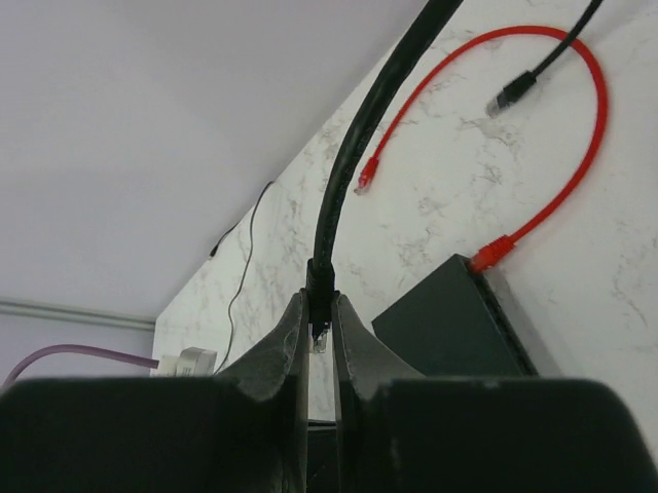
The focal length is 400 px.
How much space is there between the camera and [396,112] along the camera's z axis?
17.02 inches

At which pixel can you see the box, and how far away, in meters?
(451, 318), 0.284 meters

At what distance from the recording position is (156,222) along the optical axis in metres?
0.710

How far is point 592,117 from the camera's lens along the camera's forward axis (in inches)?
10.35

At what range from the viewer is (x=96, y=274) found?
829 mm

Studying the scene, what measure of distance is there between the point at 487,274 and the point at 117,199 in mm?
587

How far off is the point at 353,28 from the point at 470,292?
341mm

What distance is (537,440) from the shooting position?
31mm

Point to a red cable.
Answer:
(581, 172)

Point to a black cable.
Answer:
(350,154)

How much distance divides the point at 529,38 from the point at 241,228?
524mm

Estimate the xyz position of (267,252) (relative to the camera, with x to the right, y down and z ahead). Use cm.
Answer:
(-8.9, 0.7, 60.3)

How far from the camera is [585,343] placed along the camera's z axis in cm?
23.4

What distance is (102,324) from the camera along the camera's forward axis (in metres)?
0.987

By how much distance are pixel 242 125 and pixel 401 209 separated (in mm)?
284

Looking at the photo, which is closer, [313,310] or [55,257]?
[313,310]

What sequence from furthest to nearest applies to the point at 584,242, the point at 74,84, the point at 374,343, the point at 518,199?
the point at 74,84
the point at 518,199
the point at 584,242
the point at 374,343

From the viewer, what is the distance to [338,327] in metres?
0.109

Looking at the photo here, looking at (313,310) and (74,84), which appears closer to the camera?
(313,310)

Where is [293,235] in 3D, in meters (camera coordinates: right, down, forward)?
(-0.046, -0.016, 0.552)
